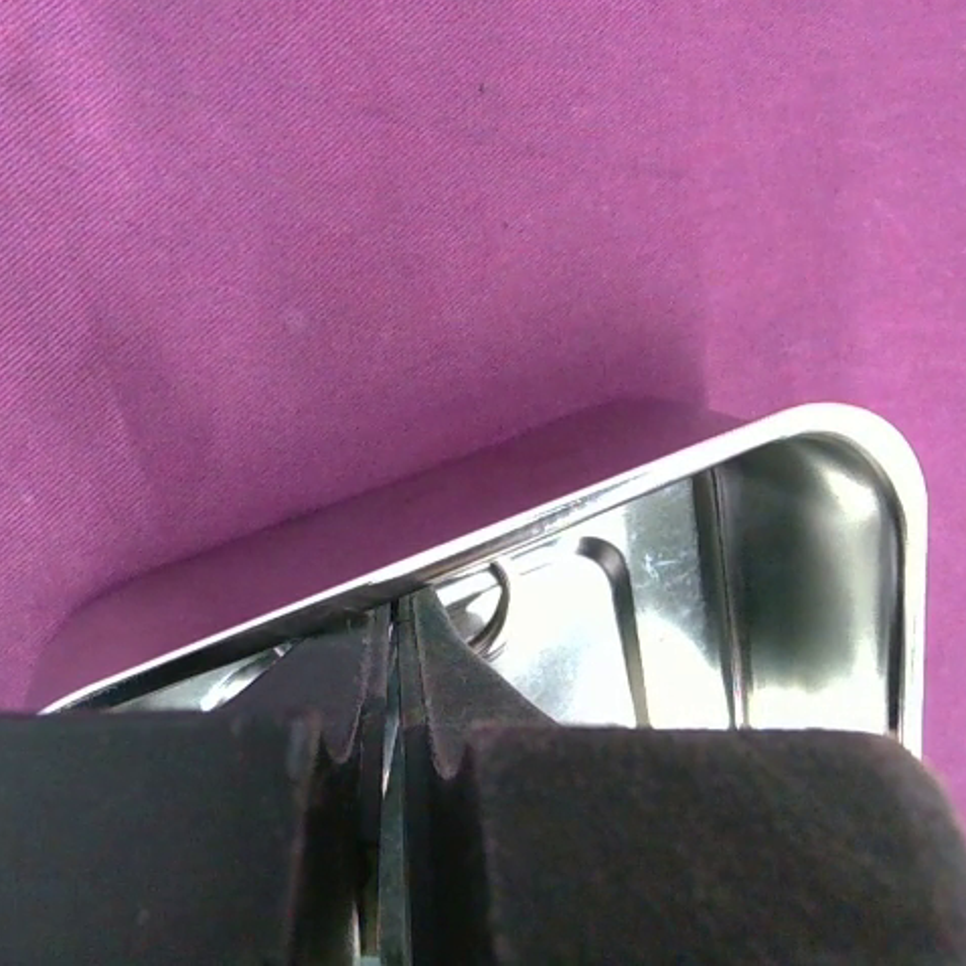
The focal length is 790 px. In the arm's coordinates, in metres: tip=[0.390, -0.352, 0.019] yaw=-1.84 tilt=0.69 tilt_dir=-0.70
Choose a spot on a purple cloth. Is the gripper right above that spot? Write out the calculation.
Purple cloth: pixel (116, 278)
Where the gripper would land: (390, 582)
Offset right in the picture ≈ -0.045 m
Offset up in the picture ≈ 0.055 m
Picture right, in the arm's axes = (cos(yaw), sin(yaw)) = (cos(-1.84), sin(-1.84)) = (-0.266, -0.964)
Picture up, in the arm's axes = (-sin(yaw), cos(yaw)) = (0.964, -0.266)
Move = offset right × picture right + offset up × picture up = -0.045 × (-0.266, -0.964) + 0.055 × (0.964, -0.266) = (0.065, 0.029) m
Target = tip + move = (0.390, -0.352) + (0.065, 0.029) = (0.455, -0.323) m
Distance to move = √(0.065² + 0.029²) = 0.071 m
Lined up (within 0.02 m)? 0.071 ≥ 0.02, so no
